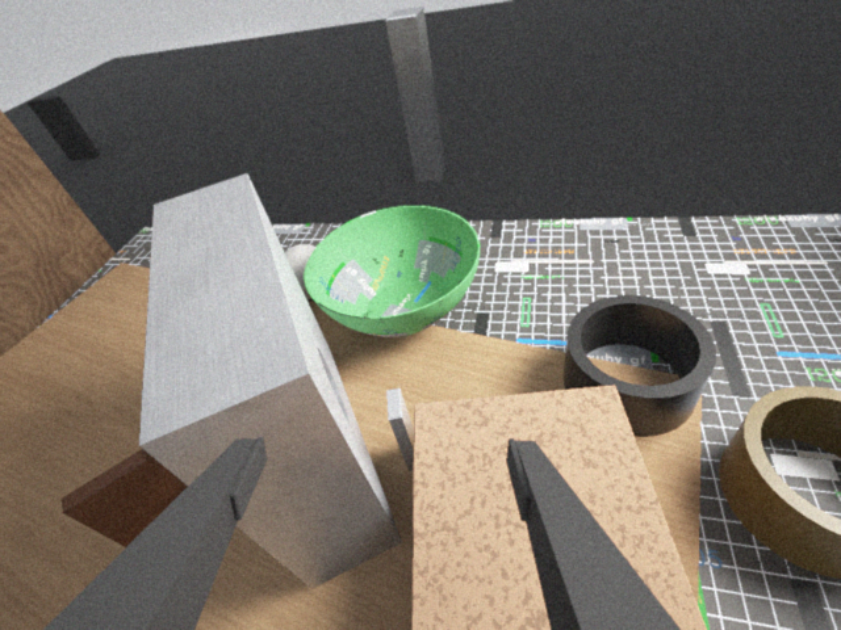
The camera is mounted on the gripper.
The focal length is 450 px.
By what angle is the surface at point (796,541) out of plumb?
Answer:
0°
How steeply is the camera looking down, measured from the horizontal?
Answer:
44°
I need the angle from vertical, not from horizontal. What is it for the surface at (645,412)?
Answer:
0°
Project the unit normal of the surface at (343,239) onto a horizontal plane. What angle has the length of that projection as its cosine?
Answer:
17°
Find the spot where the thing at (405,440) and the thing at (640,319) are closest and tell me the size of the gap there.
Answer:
121 mm
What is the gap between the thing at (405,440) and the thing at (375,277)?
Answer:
69 mm
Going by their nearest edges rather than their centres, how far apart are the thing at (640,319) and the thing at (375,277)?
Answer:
85 mm
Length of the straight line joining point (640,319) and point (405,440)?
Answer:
204 mm
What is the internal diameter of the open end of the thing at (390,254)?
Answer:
154 mm
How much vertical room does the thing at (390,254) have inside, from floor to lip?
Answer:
64 mm
